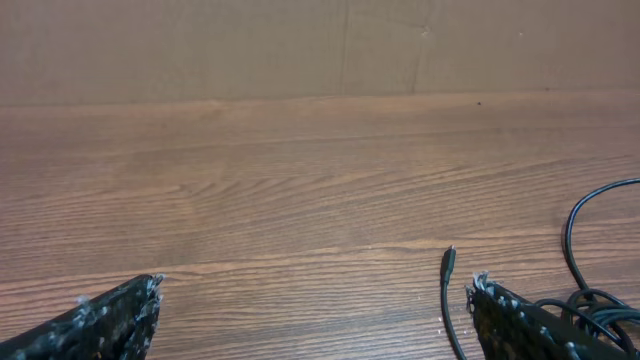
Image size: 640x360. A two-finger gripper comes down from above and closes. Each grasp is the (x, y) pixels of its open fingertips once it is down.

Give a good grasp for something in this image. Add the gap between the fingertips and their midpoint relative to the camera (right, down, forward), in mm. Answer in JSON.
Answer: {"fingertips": [[566, 329], [584, 307]], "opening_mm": 33, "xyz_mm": [206, 111, 259]}

